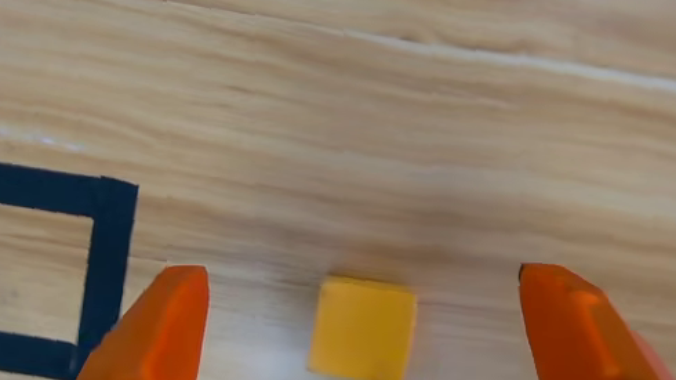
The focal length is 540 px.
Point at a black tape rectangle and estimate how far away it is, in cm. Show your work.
Location: (20, 267)
Endpoints: (5, 370), (36, 168)
Span in the image = √((36 - 5)² + (370 - 168)²) = 204 px
Actual span ≈ 10.1 cm
Depth = focal length × actual span / span in the image = 540 × 10.1 / 204 = 26.7 cm
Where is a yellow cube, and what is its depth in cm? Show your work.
Location: (366, 329)
Endpoints: (313, 322), (413, 338)
Span in the image = √((413 - 313)² + (338 - 322)²) = 101 px
Actual span ≈ 4.5 cm
Depth = focal length × actual span / span in the image = 540 × 4.5 / 101 = 24.1 cm
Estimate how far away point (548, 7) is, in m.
0.249
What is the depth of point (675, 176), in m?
0.253
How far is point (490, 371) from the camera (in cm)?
26.1
